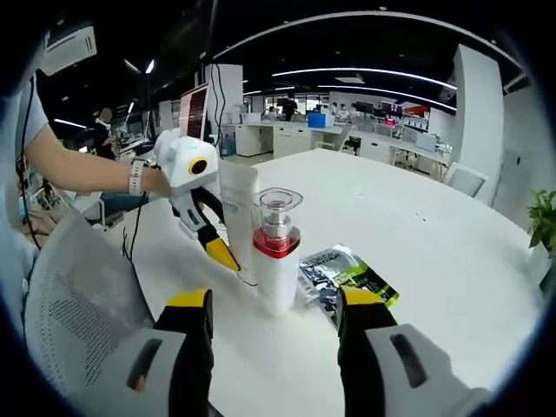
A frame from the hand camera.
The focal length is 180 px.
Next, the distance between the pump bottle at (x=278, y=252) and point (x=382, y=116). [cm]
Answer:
505.4 centimeters
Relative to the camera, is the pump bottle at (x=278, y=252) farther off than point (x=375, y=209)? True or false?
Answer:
false
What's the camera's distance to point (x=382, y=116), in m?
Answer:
3.678 meters
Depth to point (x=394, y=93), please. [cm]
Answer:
380.4 centimeters
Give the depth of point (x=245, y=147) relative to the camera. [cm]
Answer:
360.4 centimeters
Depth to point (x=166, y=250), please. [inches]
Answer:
12.6 inches
